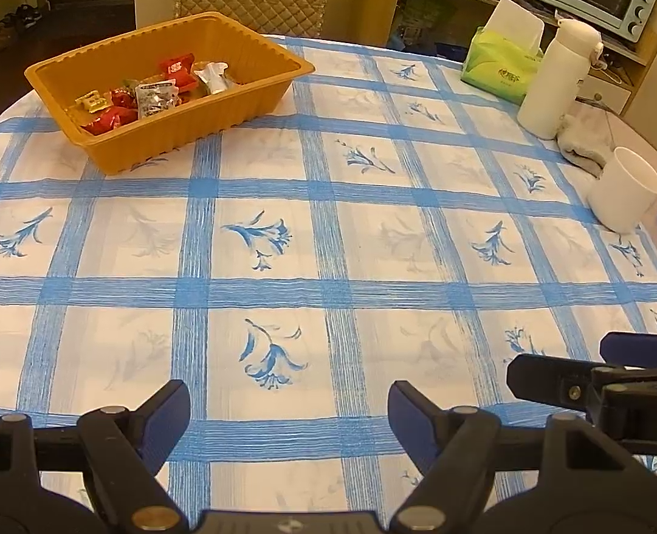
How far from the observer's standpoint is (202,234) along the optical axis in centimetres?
37.6

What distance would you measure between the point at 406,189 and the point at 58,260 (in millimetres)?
342

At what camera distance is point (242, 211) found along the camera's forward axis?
402 mm

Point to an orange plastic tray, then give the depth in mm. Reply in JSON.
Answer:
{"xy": [234, 103], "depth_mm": 443}

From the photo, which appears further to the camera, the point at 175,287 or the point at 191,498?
the point at 175,287

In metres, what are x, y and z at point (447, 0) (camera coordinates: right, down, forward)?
(0.420, -0.905, 1.316)

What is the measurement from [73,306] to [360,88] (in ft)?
1.50

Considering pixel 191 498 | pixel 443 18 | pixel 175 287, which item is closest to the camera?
pixel 191 498

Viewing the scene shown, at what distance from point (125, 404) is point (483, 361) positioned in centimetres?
27.3

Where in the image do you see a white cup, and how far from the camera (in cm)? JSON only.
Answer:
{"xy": [626, 189], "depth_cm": 45.1}

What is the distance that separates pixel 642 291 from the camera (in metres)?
0.44

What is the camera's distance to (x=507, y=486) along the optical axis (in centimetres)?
27.7

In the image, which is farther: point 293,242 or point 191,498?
point 293,242

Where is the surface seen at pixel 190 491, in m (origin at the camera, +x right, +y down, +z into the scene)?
(-0.084, 0.140, 0.248)

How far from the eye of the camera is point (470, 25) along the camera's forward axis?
1385 mm

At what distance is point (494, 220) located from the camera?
460 millimetres

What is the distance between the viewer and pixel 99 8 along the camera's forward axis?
94.46 inches

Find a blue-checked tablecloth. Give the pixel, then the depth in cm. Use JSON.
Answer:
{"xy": [276, 257], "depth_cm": 37.5}

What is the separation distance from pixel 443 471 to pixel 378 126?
50.3cm

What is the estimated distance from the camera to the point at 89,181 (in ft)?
1.29
